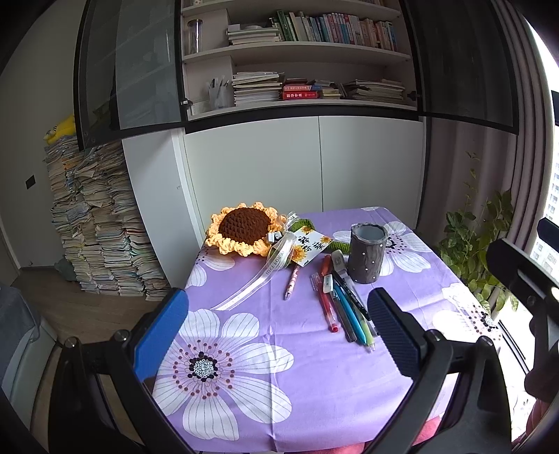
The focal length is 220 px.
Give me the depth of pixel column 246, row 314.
Roughly 34.3 cm.

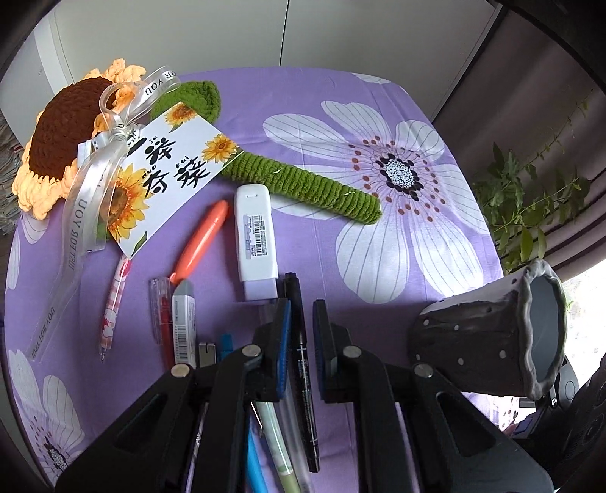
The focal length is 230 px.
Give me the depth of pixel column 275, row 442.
Roughly 10.3 cm.

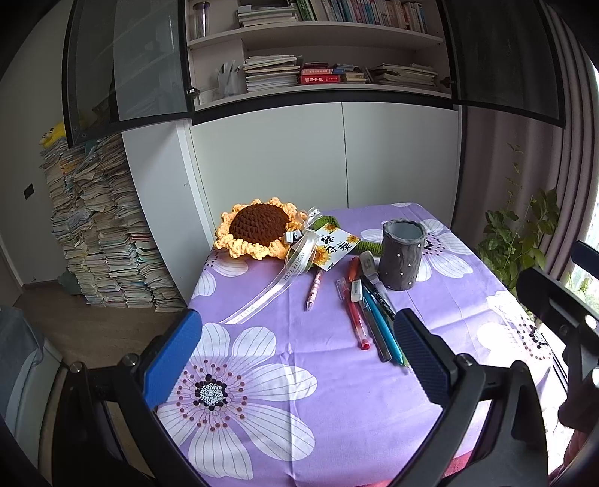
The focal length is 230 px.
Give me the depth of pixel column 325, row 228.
Roughly 47.0 cm.

